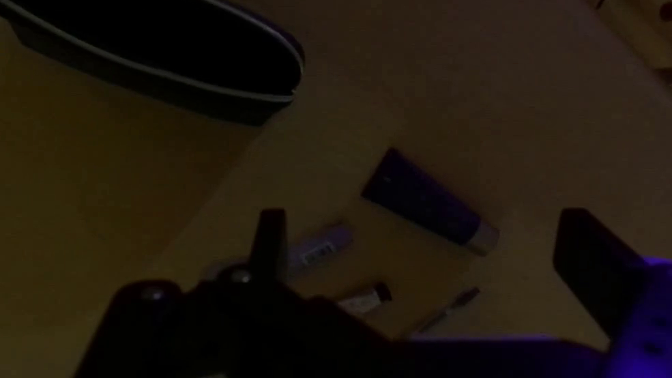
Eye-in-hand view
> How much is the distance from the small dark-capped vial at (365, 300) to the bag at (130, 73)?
0.267 metres
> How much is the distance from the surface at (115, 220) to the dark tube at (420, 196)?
0.245 metres
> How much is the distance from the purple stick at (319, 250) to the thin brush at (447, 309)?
0.134 metres
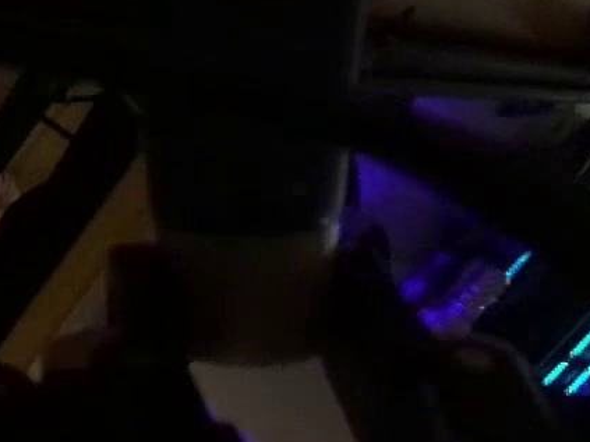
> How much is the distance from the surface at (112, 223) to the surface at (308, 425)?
0.142 metres
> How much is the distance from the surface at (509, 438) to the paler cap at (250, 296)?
0.050 metres
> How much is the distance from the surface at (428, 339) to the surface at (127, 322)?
0.040 metres
